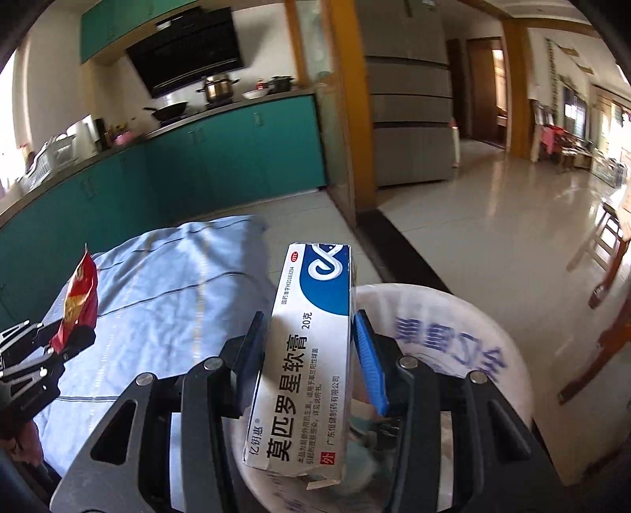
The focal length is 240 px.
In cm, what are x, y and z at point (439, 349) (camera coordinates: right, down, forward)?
(16.0, 11.8, 26.1)

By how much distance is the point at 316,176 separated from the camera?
69.63 inches

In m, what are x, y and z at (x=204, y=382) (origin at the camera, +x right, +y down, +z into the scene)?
(-0.033, 0.039, 0.063)

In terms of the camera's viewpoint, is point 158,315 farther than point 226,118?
No

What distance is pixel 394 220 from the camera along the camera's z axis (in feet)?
4.46

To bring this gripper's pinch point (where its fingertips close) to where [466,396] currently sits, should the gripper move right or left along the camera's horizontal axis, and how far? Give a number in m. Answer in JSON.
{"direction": "right", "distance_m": 0.049}

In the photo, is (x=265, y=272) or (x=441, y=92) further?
(x=441, y=92)

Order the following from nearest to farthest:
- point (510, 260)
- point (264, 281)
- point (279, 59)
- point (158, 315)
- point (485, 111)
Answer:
point (158, 315) < point (264, 281) < point (510, 260) < point (279, 59) < point (485, 111)

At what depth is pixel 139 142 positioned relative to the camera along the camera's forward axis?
4.122ft

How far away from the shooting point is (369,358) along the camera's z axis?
0.282 ft

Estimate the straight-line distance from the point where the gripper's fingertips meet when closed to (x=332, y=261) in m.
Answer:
0.04

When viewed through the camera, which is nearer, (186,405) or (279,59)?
(186,405)

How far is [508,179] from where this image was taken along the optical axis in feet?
5.88

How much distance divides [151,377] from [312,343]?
0.231ft

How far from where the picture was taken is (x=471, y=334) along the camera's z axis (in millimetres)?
222

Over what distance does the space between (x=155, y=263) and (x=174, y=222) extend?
1590 millimetres

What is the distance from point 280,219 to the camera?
1.55m

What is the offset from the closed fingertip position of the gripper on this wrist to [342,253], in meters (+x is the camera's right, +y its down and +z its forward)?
(0.017, -0.038, 0.019)

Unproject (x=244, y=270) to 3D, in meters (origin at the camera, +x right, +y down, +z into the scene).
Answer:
(-0.097, 0.020, 0.338)

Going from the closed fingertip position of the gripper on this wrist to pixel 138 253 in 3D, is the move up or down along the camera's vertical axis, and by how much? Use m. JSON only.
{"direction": "up", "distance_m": 0.043}

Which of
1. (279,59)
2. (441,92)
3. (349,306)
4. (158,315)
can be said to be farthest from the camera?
(279,59)

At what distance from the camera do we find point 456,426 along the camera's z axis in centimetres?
5.4

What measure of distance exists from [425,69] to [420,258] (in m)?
1.38

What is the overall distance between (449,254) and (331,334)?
1.16 metres

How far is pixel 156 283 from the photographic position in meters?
0.33

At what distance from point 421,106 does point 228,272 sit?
176.7 cm

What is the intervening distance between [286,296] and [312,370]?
0.146ft
